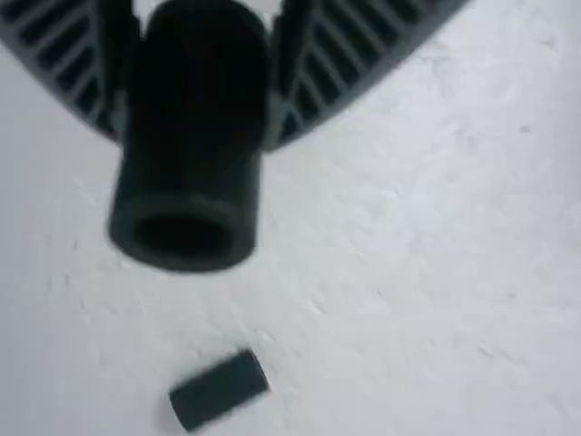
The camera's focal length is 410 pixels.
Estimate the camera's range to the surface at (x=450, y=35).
The camera is 312 millimeters from the surface at (x=450, y=35).
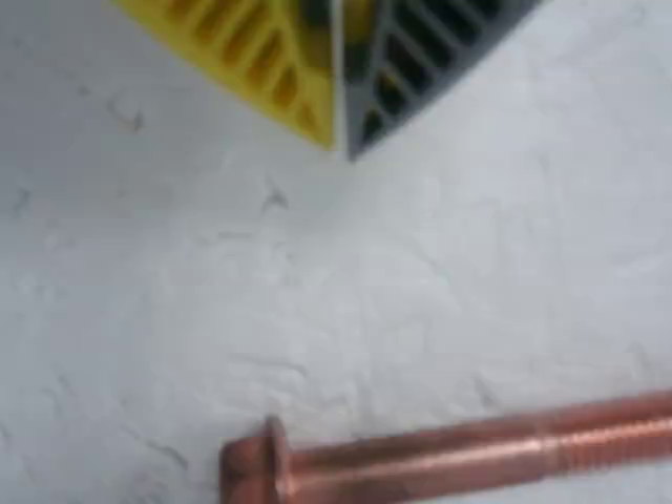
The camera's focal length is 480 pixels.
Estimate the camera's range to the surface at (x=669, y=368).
The camera is 142 millimeters from the surface at (x=669, y=368).
